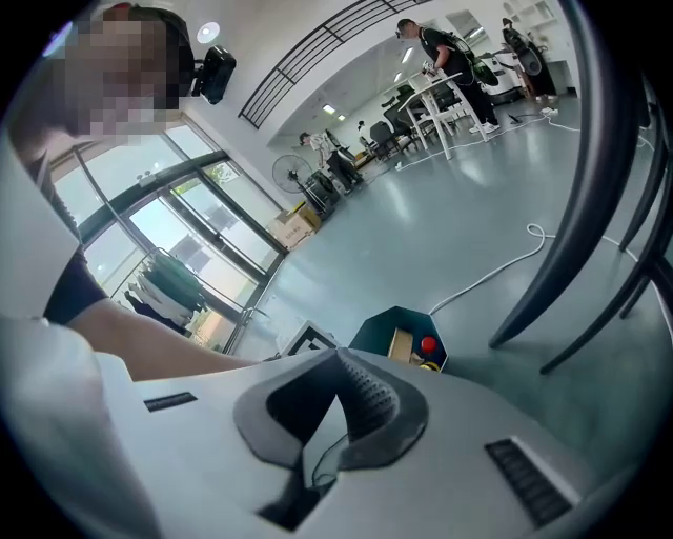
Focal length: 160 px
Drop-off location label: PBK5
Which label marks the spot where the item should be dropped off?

PBK5

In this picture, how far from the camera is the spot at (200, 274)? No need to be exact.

174 cm

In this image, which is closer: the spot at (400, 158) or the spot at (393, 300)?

The spot at (393, 300)

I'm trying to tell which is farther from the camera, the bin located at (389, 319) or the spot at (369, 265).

The spot at (369, 265)

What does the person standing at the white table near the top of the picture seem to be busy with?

Working with handheld equipment

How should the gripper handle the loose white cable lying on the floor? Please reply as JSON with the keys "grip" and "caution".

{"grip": "pinch it gently between the jaws", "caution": "avoid tugging it, as it may be plugged in"}

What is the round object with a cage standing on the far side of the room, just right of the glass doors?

It is a large standing electric fan.

